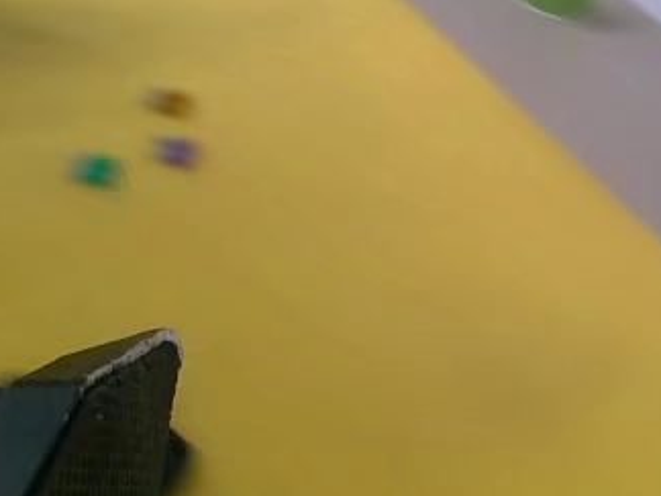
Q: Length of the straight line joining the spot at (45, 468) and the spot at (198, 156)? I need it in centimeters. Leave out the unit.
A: 30.9
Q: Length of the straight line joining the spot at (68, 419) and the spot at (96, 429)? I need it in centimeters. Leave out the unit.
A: 0.5
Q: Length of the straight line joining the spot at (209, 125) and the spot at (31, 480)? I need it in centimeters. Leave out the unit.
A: 33.3
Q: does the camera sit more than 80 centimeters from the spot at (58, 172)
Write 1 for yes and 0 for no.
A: 0
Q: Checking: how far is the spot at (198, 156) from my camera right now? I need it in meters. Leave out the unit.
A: 0.368
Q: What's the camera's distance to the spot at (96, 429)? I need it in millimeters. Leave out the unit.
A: 75
